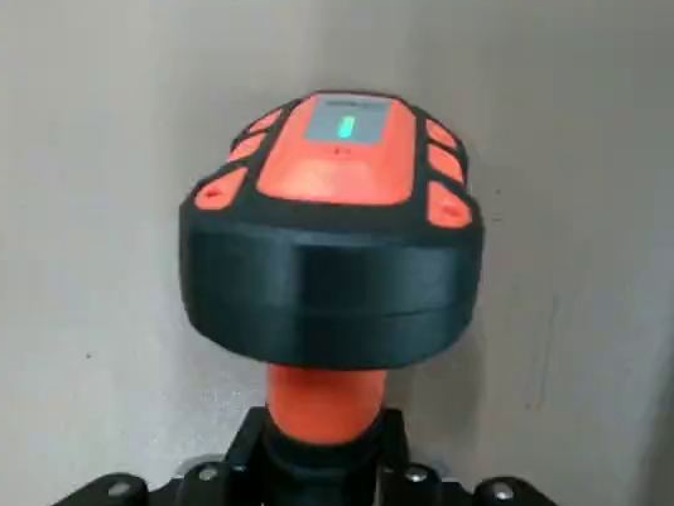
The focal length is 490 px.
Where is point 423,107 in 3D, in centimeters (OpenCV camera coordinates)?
(3.1, -5.2, 17.7)

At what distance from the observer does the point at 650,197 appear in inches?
6.95

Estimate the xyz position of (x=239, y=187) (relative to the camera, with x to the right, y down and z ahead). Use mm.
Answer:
(-20, -14, 103)

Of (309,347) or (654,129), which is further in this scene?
(654,129)

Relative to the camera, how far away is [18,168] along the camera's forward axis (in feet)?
0.616

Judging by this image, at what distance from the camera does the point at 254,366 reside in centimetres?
19.2

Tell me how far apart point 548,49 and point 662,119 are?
0.048m

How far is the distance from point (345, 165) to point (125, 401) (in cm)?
14.8

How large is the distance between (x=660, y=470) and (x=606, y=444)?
0.083 feet

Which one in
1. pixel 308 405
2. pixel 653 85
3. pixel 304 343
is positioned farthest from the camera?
pixel 653 85

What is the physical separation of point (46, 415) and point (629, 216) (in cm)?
24.2

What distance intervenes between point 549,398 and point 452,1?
0.152 meters

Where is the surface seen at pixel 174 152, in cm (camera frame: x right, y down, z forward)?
(-6.0, -3.7, 18.4)

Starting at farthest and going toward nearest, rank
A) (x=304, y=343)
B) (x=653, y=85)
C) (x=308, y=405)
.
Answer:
(x=653, y=85) → (x=308, y=405) → (x=304, y=343)

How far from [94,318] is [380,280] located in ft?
0.490

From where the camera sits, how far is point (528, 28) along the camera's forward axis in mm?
172

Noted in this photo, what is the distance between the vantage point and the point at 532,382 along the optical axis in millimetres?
187

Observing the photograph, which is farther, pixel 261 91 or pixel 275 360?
pixel 261 91

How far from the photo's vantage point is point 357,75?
0.177m

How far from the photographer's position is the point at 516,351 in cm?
18.6

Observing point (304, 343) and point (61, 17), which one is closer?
point (304, 343)

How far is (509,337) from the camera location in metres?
0.185

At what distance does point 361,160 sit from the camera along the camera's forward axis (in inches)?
4.27
